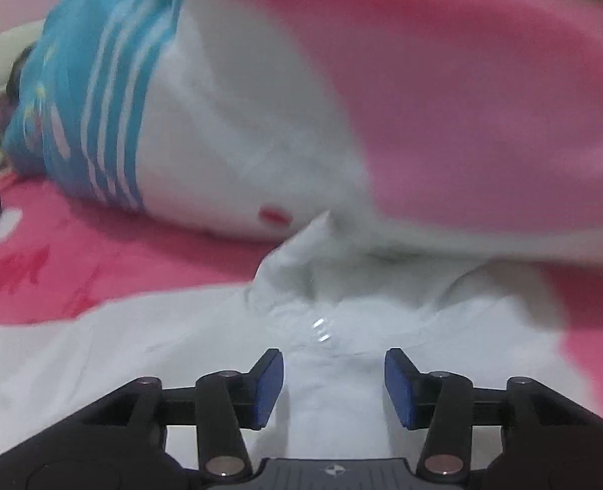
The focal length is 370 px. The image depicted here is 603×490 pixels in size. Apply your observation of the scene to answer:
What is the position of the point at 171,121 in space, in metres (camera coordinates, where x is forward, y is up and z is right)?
(0.197, 0.070, -0.075)

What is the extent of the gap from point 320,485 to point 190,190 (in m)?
0.198

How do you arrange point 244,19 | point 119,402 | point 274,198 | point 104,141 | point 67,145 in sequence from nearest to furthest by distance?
point 119,402 → point 244,19 → point 274,198 → point 104,141 → point 67,145

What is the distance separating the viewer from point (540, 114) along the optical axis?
4.84 inches

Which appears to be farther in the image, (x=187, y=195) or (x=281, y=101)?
(x=187, y=195)

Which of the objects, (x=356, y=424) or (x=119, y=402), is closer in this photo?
(x=119, y=402)

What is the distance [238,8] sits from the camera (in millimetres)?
146

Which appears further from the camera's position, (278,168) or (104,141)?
(104,141)

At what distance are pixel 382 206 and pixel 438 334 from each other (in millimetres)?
75

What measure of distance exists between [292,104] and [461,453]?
0.151 m

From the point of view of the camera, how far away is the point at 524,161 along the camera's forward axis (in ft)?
0.442

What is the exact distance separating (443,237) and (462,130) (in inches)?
2.28

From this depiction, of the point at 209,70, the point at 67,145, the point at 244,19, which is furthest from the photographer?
the point at 67,145

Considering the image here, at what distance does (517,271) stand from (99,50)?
30.8 centimetres

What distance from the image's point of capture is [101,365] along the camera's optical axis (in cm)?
20.2

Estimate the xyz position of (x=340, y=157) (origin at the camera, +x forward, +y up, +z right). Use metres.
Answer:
(0.171, 0.041, 0.018)

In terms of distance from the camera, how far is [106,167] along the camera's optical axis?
251 millimetres

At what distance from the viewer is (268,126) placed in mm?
175

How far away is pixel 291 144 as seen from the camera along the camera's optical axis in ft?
0.581

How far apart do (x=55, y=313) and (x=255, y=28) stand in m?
0.264

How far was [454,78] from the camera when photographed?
129mm

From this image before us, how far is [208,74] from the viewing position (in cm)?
17.3

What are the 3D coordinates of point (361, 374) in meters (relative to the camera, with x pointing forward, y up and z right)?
(0.175, -0.063, 0.029)
